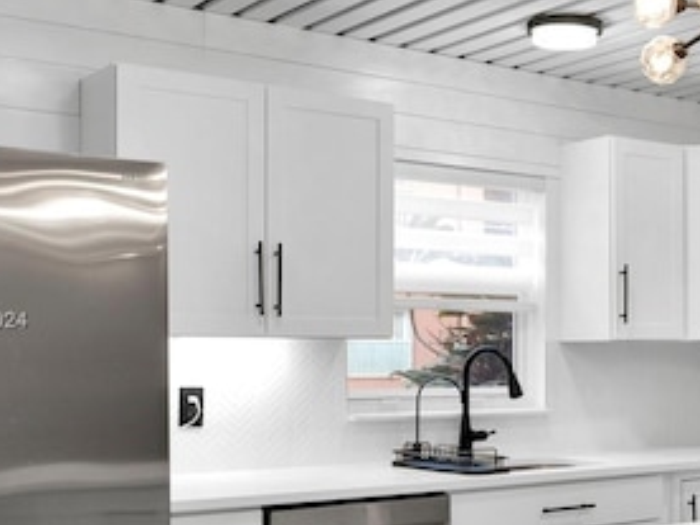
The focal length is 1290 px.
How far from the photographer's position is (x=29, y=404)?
3.13m

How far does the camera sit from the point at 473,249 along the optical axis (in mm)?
4960

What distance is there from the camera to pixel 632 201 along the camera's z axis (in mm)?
4882

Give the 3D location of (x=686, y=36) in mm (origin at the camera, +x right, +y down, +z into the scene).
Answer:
(1151, -777, 4351)

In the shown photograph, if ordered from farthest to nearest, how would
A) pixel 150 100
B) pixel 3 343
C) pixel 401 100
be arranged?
pixel 401 100 > pixel 150 100 > pixel 3 343

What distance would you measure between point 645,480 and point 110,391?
83.5 inches

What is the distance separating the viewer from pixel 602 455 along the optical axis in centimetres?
497

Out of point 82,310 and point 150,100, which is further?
point 150,100

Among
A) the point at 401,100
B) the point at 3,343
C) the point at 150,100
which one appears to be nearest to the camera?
the point at 3,343

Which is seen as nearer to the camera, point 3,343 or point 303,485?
point 3,343

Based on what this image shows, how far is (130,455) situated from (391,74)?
79.2 inches

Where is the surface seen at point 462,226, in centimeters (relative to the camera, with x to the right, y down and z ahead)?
(43, -14, 493)

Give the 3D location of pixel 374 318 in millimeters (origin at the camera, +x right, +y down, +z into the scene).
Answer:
(81, 184, 4239)

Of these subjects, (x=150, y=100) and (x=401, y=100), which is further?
(x=401, y=100)

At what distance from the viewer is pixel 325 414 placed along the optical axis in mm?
4477

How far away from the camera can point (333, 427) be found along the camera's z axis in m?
4.49

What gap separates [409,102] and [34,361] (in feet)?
6.73

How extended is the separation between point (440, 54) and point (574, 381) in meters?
1.40

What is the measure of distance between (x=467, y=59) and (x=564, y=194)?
0.67 m

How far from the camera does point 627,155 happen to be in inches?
192

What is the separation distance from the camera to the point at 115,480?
3.21 meters

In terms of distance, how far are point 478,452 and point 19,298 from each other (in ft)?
6.07

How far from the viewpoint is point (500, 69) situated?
499cm
